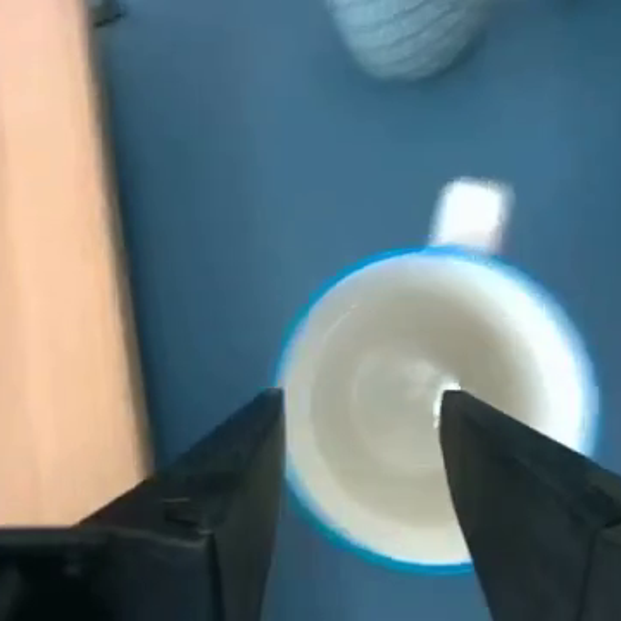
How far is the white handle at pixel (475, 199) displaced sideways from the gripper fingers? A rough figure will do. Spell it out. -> right by sixty-three millimetres
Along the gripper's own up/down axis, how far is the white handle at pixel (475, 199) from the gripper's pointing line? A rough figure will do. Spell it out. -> up by eighteen millimetres
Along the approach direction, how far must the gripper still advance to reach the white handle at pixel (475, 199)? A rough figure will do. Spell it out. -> one hundred sixty-one millimetres
